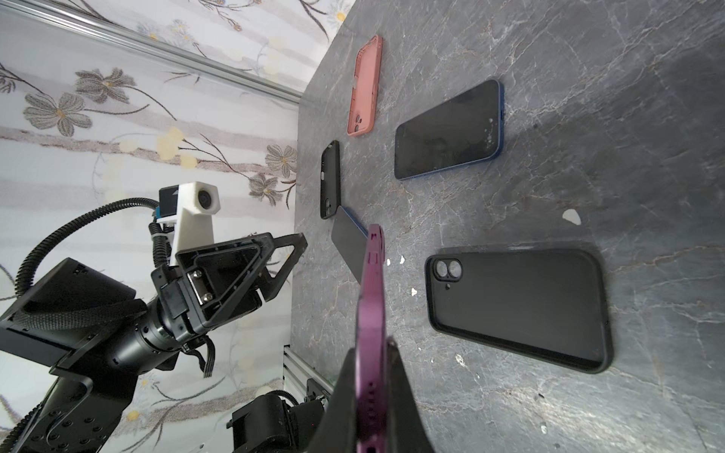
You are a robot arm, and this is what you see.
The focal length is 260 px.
- What's the real length of the black case, longest dimension?
- around 6.0 inches
- What's the spatial distance between the black case located at column 518, row 310 and the purple phone located at column 370, row 310?
- around 7.1 inches
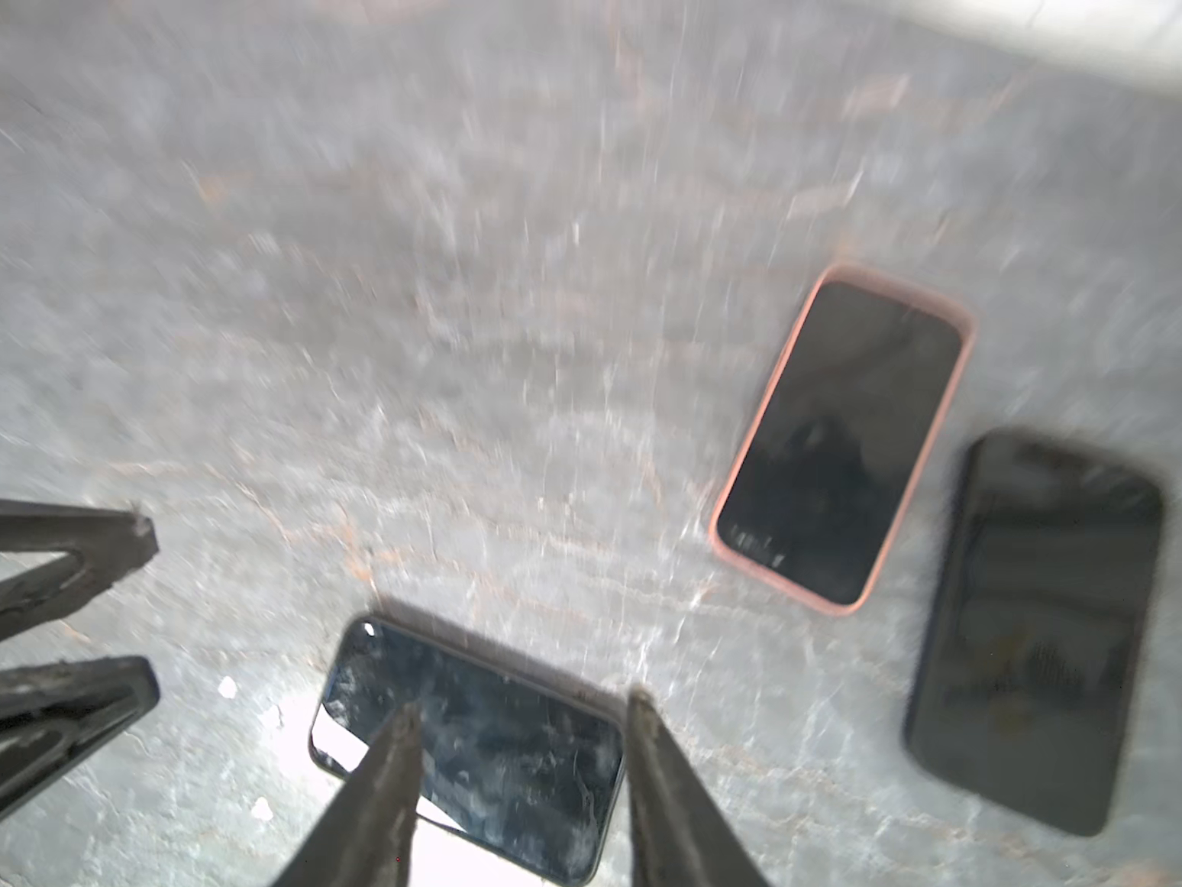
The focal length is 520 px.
- What's the real length of the pink case, longest dimension?
- around 6.0 inches
- What's the spatial distance between the pink case located at column 845, row 436 and the black phone located at column 1035, row 627?
- around 4.1 inches
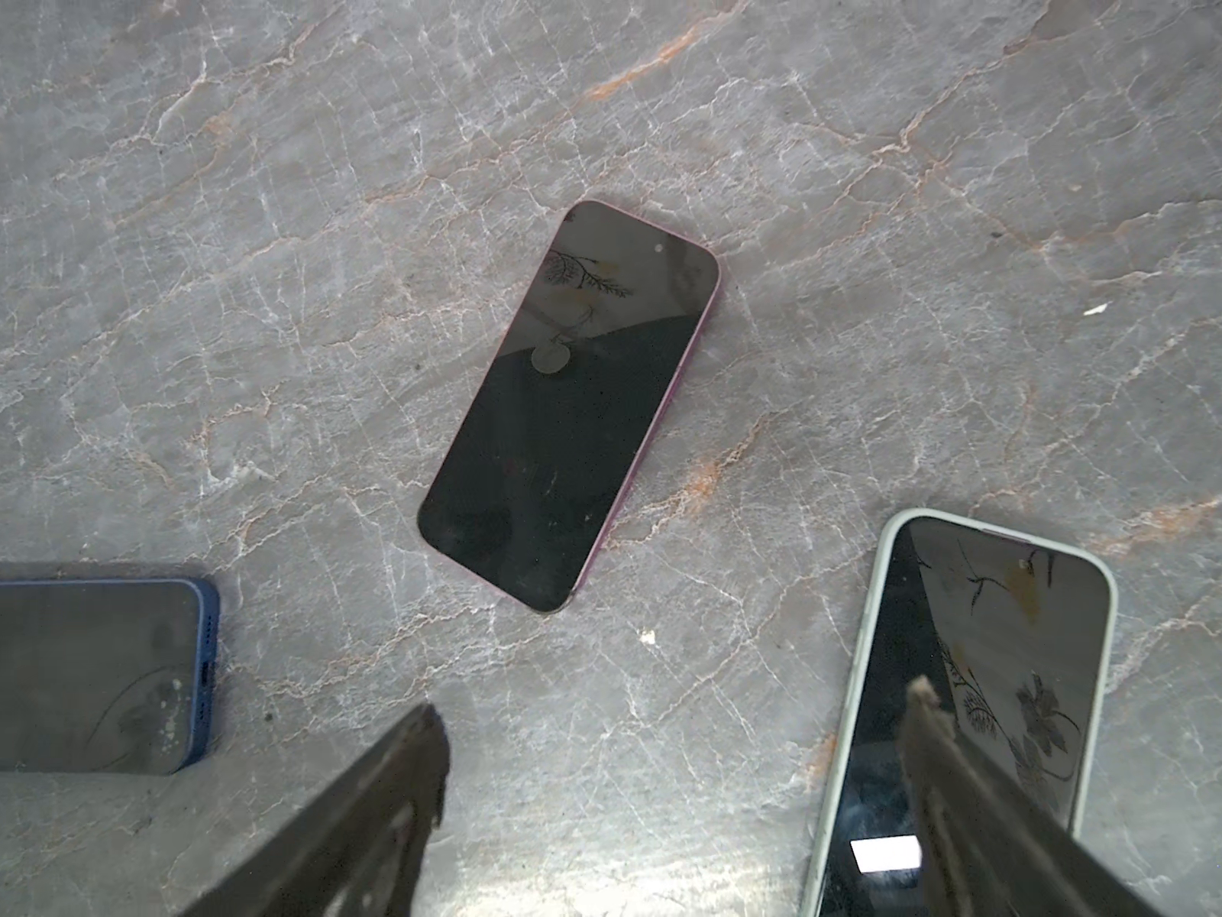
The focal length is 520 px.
- What's the real length of the pink-edged phone located at column 570, row 406, longest dimension?
- around 5.7 inches
- What's the spatial distance between the pale-edged phone located at column 1026, row 620 and the pink-edged phone located at column 570, row 406?
- around 6.9 inches
